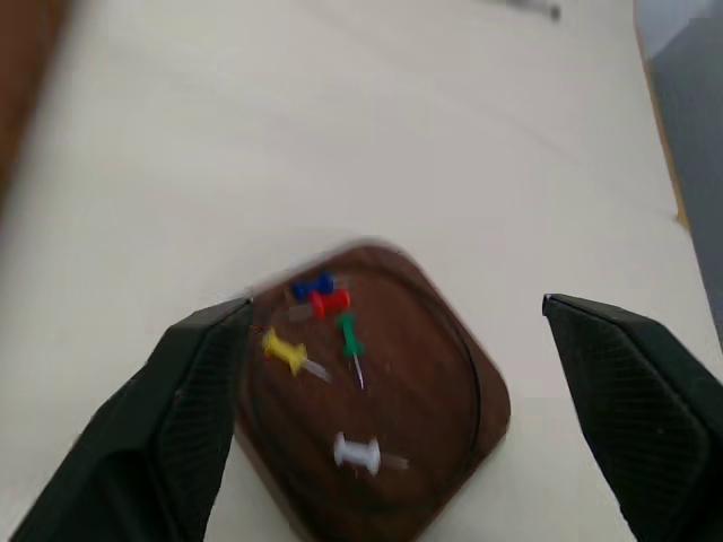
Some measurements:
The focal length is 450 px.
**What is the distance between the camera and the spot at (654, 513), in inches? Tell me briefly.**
The range from the camera to the spot at (654, 513) is 2.6 in.

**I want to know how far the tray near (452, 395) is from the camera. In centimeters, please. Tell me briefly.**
From the viewpoint of this photo, the tray near (452, 395) is 17.1 cm away.

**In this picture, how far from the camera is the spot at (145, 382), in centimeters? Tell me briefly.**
The distance between the lens and the spot at (145, 382) is 6.5 cm.

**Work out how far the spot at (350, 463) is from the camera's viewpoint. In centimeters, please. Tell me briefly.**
The z-distance from the camera to the spot at (350, 463) is 14.6 cm.

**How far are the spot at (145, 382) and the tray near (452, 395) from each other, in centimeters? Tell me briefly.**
Straight-line distance, the spot at (145, 382) to the tray near (452, 395): 13.1 cm.

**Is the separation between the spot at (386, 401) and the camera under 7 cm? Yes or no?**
no

